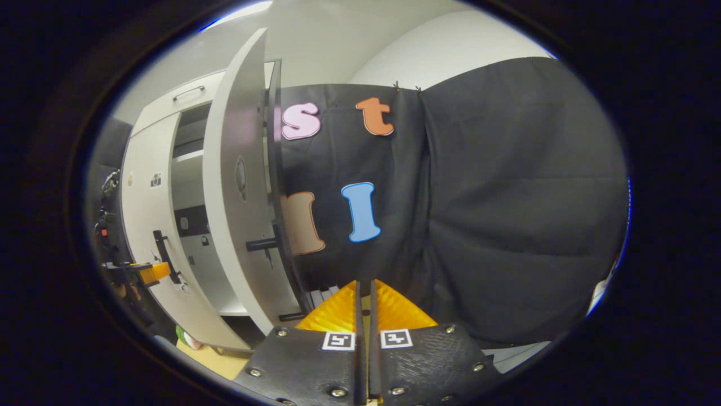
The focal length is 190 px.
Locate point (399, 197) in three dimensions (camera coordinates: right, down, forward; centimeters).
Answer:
(16.6, -5.1, 76.7)

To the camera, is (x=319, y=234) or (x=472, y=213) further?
(x=319, y=234)

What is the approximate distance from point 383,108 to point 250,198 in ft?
2.734

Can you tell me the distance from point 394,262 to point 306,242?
0.418 m

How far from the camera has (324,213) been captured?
0.694 meters

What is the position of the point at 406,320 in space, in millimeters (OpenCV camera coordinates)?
(25, 72, 80)

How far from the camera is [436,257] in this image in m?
0.793

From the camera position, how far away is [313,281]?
696mm

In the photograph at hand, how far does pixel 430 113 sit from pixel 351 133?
420 mm

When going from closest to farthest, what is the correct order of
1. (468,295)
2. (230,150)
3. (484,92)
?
1. (230,150)
2. (484,92)
3. (468,295)

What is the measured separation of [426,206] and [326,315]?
782mm

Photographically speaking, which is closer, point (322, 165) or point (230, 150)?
point (230, 150)

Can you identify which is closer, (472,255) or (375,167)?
(472,255)

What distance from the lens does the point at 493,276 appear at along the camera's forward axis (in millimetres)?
498

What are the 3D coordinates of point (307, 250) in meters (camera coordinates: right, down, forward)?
(-0.213, 0.192, 0.674)

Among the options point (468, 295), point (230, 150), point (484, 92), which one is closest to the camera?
point (230, 150)

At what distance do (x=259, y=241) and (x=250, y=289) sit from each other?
0.132 ft

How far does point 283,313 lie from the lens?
140 mm

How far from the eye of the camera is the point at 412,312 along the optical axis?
8.7cm

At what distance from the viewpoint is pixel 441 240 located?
0.730 m

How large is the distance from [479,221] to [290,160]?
757mm

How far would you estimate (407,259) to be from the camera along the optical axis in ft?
2.713

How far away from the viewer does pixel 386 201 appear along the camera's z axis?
30.42 inches
